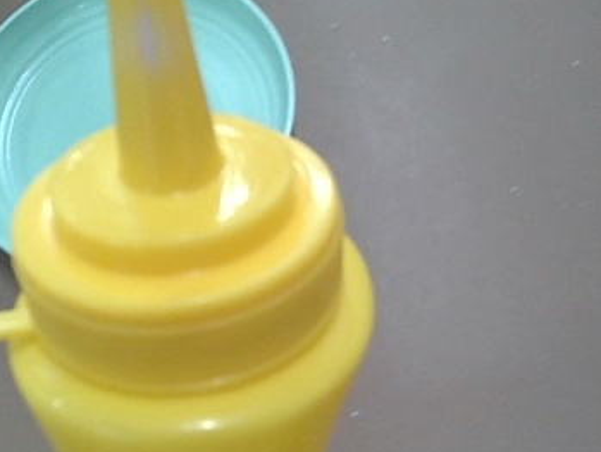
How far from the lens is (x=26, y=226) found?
7.6 cm

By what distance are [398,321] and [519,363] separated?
0.211 feet

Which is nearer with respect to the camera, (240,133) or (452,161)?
(240,133)

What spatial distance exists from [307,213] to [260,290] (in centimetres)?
1.1

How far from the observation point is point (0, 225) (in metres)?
0.367

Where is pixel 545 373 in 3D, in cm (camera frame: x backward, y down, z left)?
(-33.4, 7.5, -12.4)

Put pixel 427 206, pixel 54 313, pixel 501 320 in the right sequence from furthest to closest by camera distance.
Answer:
pixel 427 206 > pixel 501 320 > pixel 54 313

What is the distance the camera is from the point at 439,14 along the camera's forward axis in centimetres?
41.5

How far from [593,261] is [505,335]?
0.206 ft

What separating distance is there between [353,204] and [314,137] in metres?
0.048

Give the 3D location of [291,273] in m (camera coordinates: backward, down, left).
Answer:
(-0.075, 0.005, 0.001)

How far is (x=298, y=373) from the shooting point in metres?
0.079

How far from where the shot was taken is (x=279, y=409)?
3.07 inches

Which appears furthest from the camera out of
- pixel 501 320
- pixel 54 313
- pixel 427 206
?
pixel 427 206

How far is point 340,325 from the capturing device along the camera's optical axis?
84 millimetres

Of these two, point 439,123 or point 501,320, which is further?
point 439,123

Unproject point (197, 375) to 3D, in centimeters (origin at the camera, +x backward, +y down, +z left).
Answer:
(-7.5, 1.7, 1.2)

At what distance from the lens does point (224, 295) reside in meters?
0.072

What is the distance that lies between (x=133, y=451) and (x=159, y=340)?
0.014 metres

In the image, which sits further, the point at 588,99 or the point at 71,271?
the point at 588,99

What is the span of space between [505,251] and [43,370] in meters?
0.314

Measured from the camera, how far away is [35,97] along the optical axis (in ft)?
1.344

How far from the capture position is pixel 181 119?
7.3 centimetres
